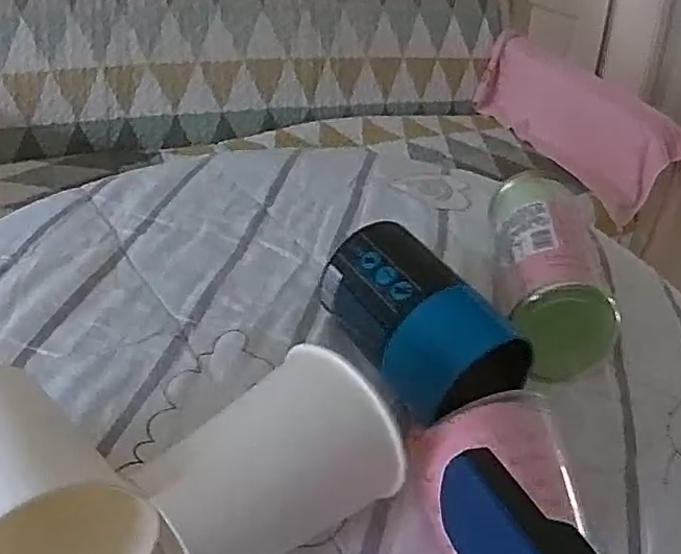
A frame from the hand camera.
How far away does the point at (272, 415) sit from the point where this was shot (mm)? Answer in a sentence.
The distance from the camera to the point at (272, 415) is 224 millimeters.

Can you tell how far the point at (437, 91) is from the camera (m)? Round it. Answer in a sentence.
From the viewpoint of this photo, the point at (437, 91) is 1.60 meters away.

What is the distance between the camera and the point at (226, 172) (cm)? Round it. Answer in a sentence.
Seen from the camera, the point at (226, 172) lies at a depth of 49 centimeters.

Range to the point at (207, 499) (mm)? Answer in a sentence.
In this image, the depth of the point at (207, 499) is roughly 201 millimeters.

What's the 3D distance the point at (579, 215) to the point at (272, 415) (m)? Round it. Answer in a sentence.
As the crow flies, the point at (579, 215) to the point at (272, 415) is 0.26 meters.

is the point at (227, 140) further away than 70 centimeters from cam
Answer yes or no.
Yes.

